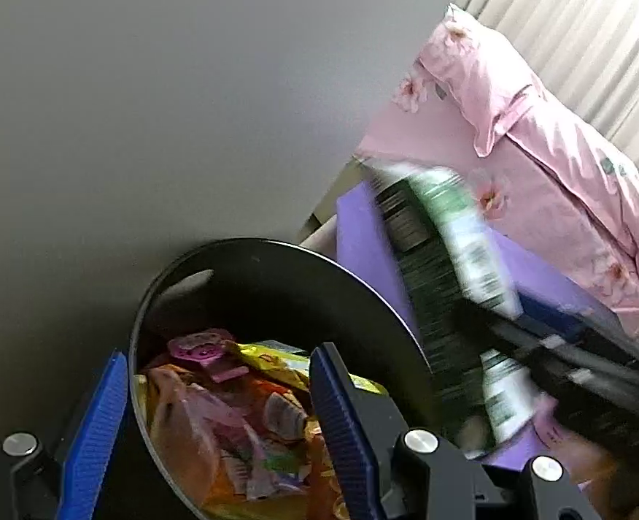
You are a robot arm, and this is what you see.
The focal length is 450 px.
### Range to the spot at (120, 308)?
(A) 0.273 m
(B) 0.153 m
(A) 0.273 m

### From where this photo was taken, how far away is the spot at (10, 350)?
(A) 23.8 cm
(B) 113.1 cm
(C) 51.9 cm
(A) 23.8 cm

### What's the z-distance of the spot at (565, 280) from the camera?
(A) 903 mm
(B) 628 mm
(B) 628 mm

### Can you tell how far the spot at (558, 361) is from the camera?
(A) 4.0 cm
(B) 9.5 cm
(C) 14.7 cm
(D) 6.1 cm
(C) 14.7 cm

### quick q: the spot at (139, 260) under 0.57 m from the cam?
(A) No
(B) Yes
(B) Yes

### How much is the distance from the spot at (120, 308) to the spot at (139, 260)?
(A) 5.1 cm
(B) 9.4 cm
(A) 5.1 cm

